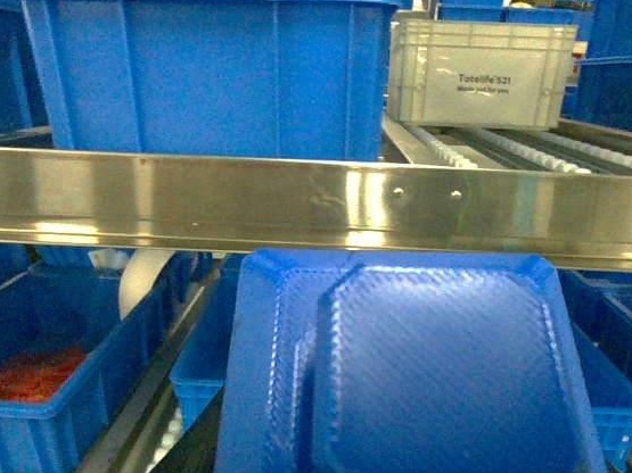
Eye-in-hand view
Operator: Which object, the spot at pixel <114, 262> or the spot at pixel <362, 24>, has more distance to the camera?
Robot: the spot at pixel <114, 262>
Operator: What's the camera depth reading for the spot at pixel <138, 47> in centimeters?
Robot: 42.2 centimetres
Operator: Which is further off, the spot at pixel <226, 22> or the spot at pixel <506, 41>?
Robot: the spot at pixel <506, 41>
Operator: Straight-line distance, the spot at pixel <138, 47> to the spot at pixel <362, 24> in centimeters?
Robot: 19.8 centimetres
